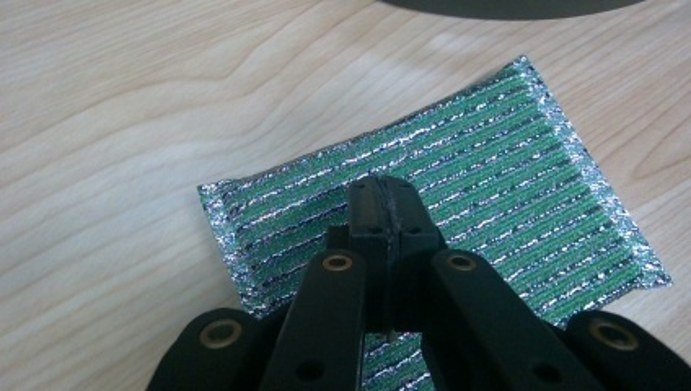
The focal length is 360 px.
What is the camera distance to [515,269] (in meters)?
0.126

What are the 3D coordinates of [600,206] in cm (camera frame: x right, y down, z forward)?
(9.8, 0.4, 13.5)

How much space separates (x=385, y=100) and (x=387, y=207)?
2.47 inches

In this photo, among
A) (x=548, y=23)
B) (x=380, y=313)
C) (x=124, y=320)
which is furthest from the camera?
(x=548, y=23)

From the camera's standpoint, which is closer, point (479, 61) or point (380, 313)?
point (380, 313)

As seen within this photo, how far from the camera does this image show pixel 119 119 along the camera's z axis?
12.8 centimetres

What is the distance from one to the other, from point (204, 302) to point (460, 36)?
0.472ft

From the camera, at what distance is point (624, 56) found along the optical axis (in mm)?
154

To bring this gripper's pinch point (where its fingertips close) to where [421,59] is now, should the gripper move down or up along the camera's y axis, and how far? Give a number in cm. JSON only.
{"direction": "up", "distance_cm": 6.4}

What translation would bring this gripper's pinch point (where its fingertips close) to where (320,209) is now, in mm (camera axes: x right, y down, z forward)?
(-18, -3, 10)

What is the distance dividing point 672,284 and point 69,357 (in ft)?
0.684

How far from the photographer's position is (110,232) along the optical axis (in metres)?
0.119

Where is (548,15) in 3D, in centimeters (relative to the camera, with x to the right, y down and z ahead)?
(9.0, -8.0, 15.5)

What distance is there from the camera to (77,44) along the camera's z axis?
13.4 cm

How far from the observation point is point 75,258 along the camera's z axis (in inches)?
4.56

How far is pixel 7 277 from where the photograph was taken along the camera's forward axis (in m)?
0.113

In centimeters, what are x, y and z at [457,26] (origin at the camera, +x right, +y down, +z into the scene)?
(4.8, -7.2, 15.1)

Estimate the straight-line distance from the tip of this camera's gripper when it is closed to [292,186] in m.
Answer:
0.034

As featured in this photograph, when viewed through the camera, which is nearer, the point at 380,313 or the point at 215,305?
the point at 380,313

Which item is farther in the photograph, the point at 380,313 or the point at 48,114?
the point at 48,114

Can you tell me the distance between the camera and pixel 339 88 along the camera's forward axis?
13.9 cm

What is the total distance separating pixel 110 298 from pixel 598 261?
171mm

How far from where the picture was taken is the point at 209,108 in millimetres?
132

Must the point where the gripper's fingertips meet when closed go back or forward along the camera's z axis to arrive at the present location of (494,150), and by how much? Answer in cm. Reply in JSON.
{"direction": "forward", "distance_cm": 2.3}

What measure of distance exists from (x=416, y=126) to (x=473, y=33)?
2.06 inches

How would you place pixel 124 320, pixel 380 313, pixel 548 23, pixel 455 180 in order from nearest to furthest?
pixel 380 313 < pixel 124 320 < pixel 455 180 < pixel 548 23

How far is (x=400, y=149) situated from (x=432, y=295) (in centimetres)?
7.2
